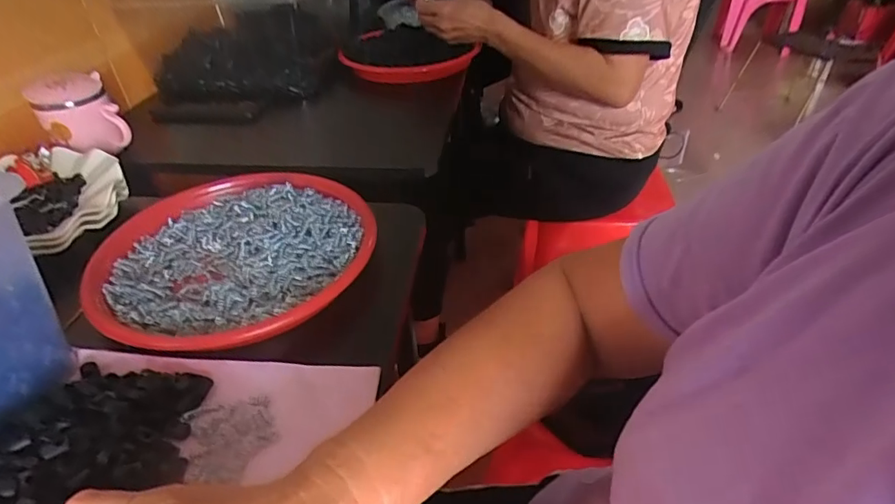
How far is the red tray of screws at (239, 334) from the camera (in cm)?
45.9
